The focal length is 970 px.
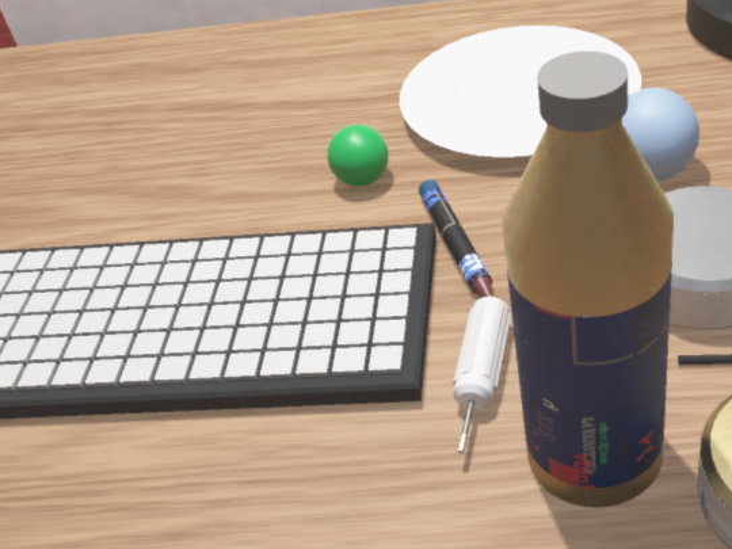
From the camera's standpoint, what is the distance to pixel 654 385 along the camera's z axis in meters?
0.38

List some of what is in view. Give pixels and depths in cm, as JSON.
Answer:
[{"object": "screwdriver", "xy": [480, 358], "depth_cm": 47.8}, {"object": "ball", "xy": [358, 155], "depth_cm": 61.0}, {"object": "keyboard", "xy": [144, 327], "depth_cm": 54.7}]

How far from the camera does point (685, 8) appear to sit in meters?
0.74

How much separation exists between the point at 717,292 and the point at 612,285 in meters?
0.16

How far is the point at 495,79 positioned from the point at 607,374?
0.38 m

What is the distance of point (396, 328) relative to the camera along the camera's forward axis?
1.672 ft

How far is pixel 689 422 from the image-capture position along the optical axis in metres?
0.45

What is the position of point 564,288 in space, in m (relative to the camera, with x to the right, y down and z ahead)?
(0.071, 0.005, 0.340)

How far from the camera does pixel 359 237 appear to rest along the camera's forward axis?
1.875ft

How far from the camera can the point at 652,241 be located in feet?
1.10

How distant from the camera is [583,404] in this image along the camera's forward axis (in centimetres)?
38.0

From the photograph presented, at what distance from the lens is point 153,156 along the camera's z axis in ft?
2.32

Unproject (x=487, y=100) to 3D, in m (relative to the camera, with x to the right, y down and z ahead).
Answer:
(0.086, -0.123, 0.681)
